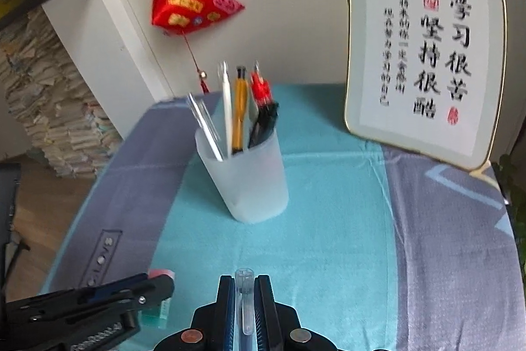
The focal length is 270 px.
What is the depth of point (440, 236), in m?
0.211
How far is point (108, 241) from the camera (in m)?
0.321
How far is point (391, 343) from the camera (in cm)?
17.6
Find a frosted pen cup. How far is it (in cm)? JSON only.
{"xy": [251, 184], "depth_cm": 23.6}
